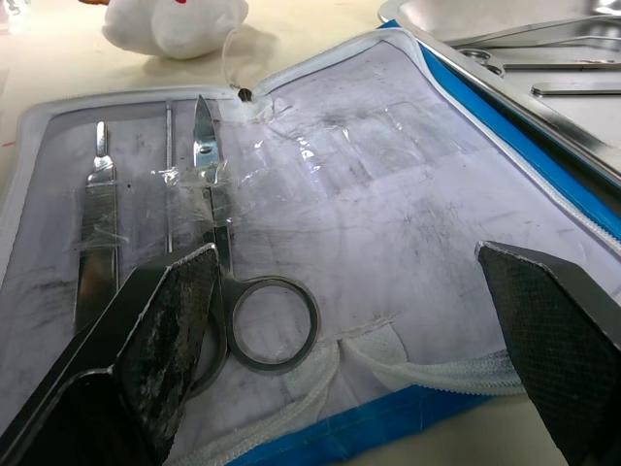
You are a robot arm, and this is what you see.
By my estimate, point (181,74) is 223 millimetres from the camera.
Looking through the camera, point (470,261) is about 108 millimetres away.
Depth comparison of point (350,150) and point (609,303): the farther is point (350,150).
Looking through the camera, point (331,269) is about 113 millimetres away.
The real-world distance between point (350,150) and point (331,269) is approximately 53 millimetres.
The camera depth at point (245,305) is 104 millimetres.
Along the camera's viewing axis, point (99,209) is 128 millimetres out.
